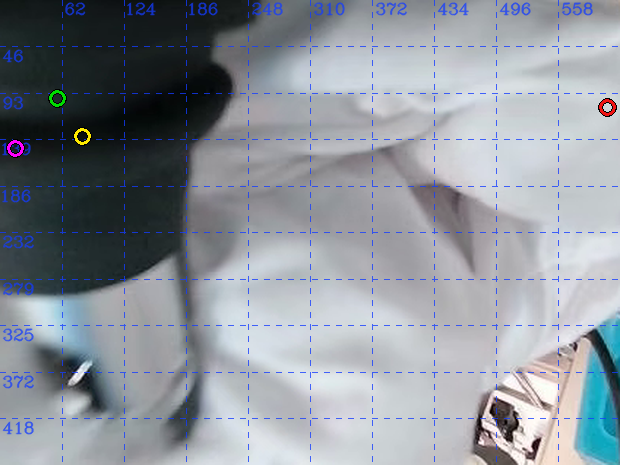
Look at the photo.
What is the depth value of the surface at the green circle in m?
Close to 0.062 metres.
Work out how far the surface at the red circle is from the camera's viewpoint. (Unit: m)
It's about 0.099 metres away.
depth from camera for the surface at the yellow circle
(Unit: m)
Estimated at 0.066 metres.
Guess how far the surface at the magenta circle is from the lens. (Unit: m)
0.066 metres or so.
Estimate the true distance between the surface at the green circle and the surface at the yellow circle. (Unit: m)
Around 0.006 metres.
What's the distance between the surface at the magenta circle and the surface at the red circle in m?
0.112 metres
